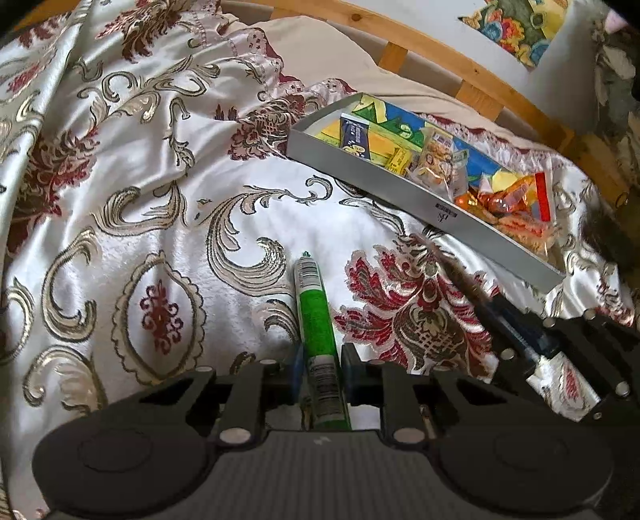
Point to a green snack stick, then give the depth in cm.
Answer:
(316, 316), 15.2 cm

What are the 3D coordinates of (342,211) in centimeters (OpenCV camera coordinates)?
(1.7, -5.7, 25.3)

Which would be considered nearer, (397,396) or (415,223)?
(397,396)

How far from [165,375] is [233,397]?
0.248ft

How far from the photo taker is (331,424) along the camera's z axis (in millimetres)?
119

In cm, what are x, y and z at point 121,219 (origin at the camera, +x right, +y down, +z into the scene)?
(-12.8, -3.7, 15.4)

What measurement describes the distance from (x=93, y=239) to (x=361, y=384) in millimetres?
169

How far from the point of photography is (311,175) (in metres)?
0.300

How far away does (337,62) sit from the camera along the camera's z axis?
44.5 centimetres

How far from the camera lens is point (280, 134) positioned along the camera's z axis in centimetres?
31.9

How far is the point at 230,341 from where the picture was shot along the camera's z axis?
16.0cm

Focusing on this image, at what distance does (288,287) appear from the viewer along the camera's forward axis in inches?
7.56

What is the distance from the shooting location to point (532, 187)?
294 mm

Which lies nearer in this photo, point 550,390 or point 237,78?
point 550,390

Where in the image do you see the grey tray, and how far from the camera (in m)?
[400, 188], 0.276 m

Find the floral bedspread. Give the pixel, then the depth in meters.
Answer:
[120, 200], 0.155 meters

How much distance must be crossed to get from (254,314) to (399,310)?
0.345 feet

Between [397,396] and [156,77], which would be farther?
[156,77]

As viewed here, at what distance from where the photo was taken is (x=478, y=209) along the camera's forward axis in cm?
30.7

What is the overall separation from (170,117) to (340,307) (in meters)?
0.211
